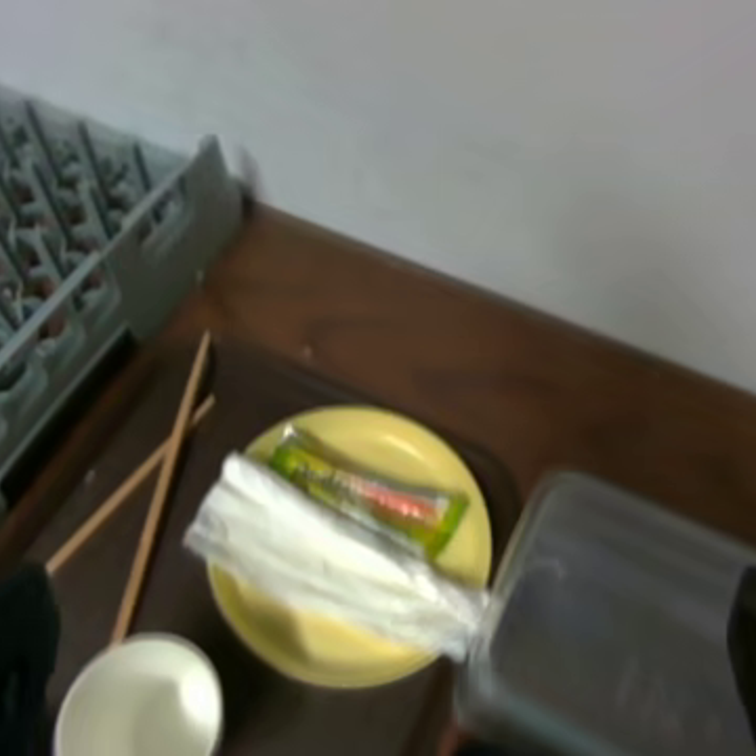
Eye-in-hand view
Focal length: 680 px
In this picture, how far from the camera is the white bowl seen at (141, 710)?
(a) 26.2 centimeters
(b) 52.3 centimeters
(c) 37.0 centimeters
(c)
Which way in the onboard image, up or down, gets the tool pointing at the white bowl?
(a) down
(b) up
(a)
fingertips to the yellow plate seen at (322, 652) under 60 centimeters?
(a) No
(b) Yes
(b)
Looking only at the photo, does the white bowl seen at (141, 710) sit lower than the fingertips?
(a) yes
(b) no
(a)
